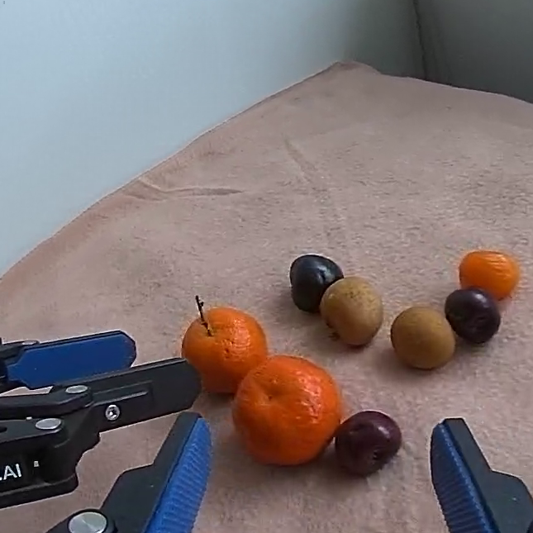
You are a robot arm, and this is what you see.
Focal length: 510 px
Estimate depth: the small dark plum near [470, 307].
In camera coordinates, the small dark plum near [470, 307] has a depth of 0.20 m.
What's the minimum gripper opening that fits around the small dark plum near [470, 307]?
The width of the small dark plum near [470, 307] is 0.02 m.
